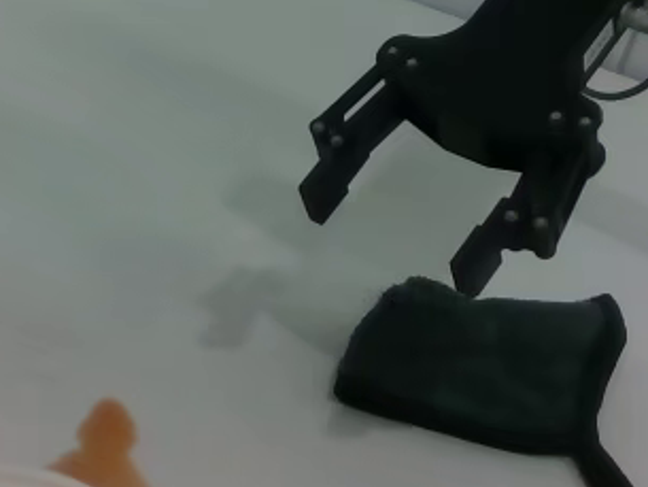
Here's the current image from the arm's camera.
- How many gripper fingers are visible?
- Two
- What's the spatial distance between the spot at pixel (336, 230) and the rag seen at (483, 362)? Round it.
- about 12 cm
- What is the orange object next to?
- The orange object is next to a white rounded edge at the bottom left.
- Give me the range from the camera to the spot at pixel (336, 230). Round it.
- about 63 cm
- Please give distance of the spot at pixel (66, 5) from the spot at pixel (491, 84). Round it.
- about 42 cm
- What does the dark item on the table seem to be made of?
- Soft fabric
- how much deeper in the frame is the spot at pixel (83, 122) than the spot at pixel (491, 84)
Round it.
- about 22 cm
